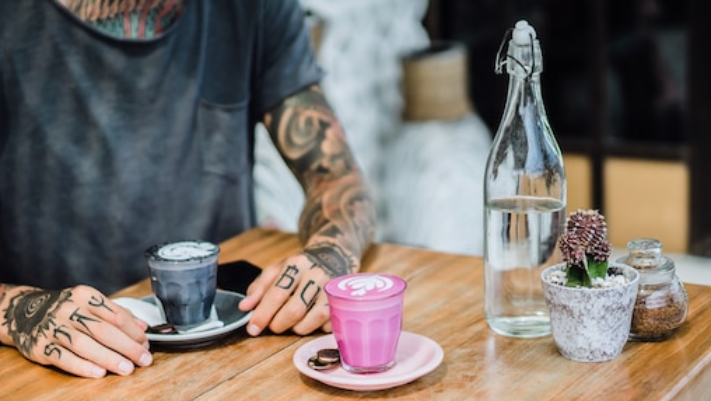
Of the concrete planter @ (x=591, y=316) and point (x=165, y=142), which sits deeper in the scene?
Answer: point (x=165, y=142)
Along the viewing direction, how far away is the pink drink in glass @ (x=367, y=320) (feet)?
Answer: 5.8 ft
Distance from camera: which is greater, point (x=644, y=356) or point (x=144, y=133)?
Answer: point (x=144, y=133)
depth of the glass bottle @ (x=521, y=196)
In feet, please.
Answer: 6.3 ft
Estimate how far the glass bottle @ (x=521, y=196) lies from the pink drink in glass @ (x=367, y=320) in the physical scene. In feet, please.
Answer: 0.8 ft
please estimate depth for point (x=657, y=317)
In feet, please.
Answer: 6.0 ft
how far is it the concrete planter @ (x=591, y=316) to point (x=657, y=317)
In feet, please.
Answer: 0.3 ft
